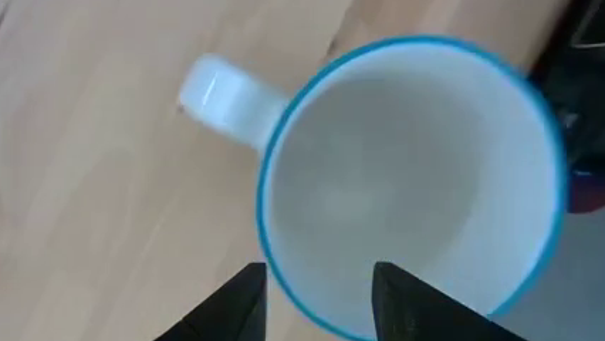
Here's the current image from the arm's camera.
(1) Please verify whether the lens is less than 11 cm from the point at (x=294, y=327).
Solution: No.
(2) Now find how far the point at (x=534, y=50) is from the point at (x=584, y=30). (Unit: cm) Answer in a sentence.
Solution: A string stretched from the point at (x=584, y=30) to the point at (x=534, y=50) would measure 2.9 cm.
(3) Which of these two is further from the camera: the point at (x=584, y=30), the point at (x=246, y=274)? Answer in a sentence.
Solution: Measured from the camera, the farther of the point at (x=584, y=30) and the point at (x=246, y=274) is the point at (x=584, y=30).
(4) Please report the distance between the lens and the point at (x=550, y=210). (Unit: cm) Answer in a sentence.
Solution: Looking through the camera, the point at (x=550, y=210) is about 14.2 cm away.
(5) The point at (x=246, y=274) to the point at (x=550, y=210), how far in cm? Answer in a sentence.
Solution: The distance separating the point at (x=246, y=274) and the point at (x=550, y=210) is roughly 9.8 cm.
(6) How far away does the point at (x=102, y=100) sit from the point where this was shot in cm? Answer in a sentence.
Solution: In camera coordinates, the point at (x=102, y=100) has a depth of 21.7 cm.
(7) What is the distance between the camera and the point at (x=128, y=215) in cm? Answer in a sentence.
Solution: Looking through the camera, the point at (x=128, y=215) is about 22.5 cm away.
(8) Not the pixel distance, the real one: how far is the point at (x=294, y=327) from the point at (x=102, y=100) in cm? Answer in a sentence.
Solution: Measured in 3D, the distance from the point at (x=294, y=327) to the point at (x=102, y=100) is 15.4 cm.
